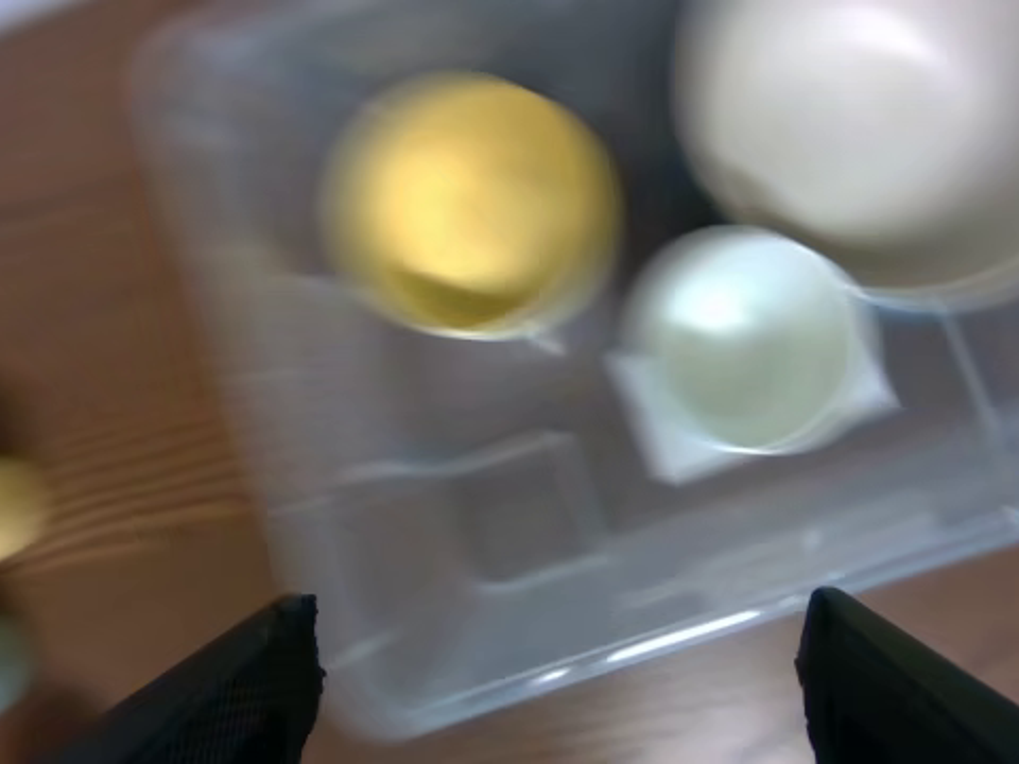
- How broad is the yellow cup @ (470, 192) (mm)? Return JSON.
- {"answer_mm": 124}
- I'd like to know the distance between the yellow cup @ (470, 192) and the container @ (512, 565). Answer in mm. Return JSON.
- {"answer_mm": 202}
